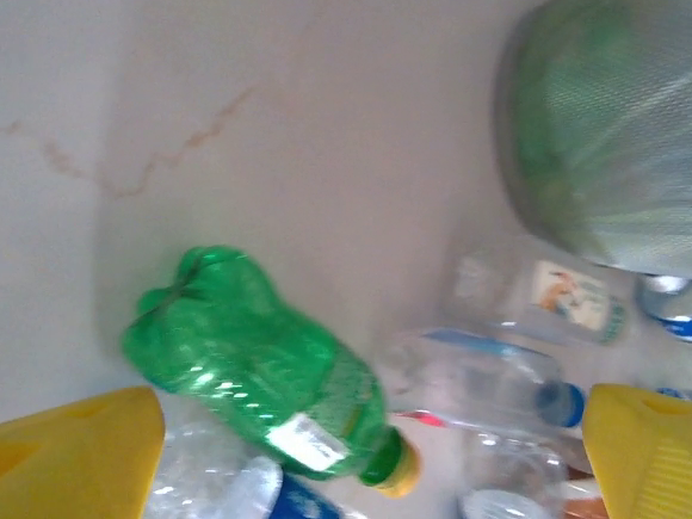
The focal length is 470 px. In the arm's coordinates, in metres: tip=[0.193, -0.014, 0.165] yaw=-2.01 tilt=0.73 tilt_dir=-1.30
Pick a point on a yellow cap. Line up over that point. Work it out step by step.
Yellow cap: pixel (402, 471)
Spot straight below the gripper: (226, 330)
Offset right in the picture ≈ 0.091 m
Offset up in the picture ≈ -0.085 m
Picture right, in the arm's axes = (cos(yaw), sin(yaw)) = (cos(-2.01), sin(-2.01)) = (-0.425, -0.905)
Picture up, in the arm's axes = (-sin(yaw), cos(yaw)) = (0.905, -0.425)
Move = offset right * picture right + offset up * picture up = 0.091 * (-0.425, -0.905) + (-0.085) * (0.905, -0.425) = (-0.116, -0.046) m
Target = tip + move = (0.193, -0.014) + (-0.116, -0.046) = (0.077, -0.060) m
Length of the move = sqrt((-0.116)^2 + (-0.046)^2) = 0.125 m
Lined up already (within 0.02 m)? 0.125 >= 0.02, so no
